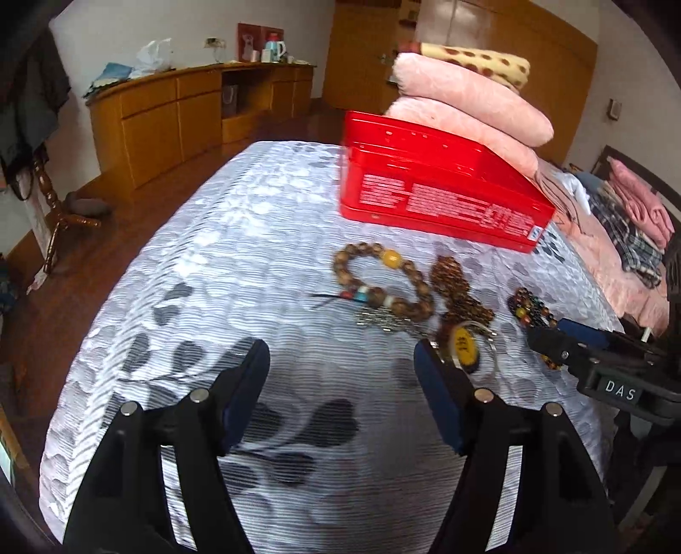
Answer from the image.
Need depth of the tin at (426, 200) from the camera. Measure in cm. 22.2 cm
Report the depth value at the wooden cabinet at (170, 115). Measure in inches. 39.7 in
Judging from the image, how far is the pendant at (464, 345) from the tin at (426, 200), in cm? 13.4 cm
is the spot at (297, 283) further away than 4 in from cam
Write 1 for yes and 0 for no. 1
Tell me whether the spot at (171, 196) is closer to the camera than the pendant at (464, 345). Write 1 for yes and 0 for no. 0
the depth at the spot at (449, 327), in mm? 160 mm
